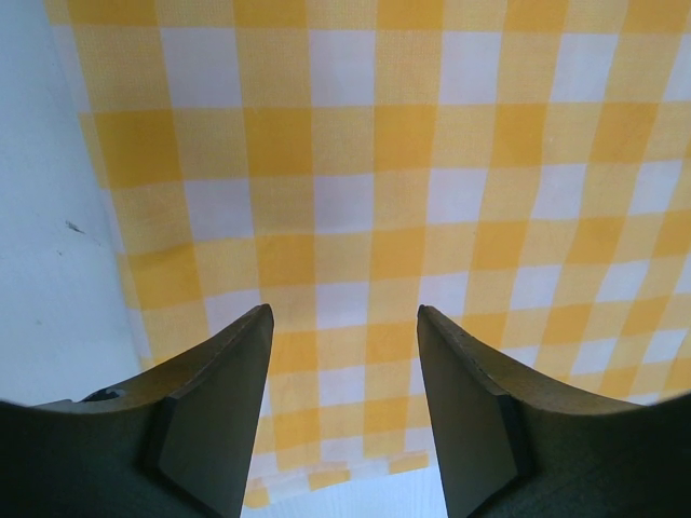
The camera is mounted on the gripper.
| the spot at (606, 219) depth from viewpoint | 8.0 in |
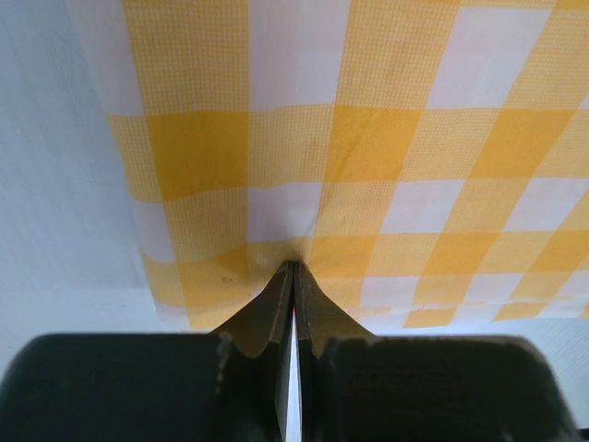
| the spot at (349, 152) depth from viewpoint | 4.1 in |
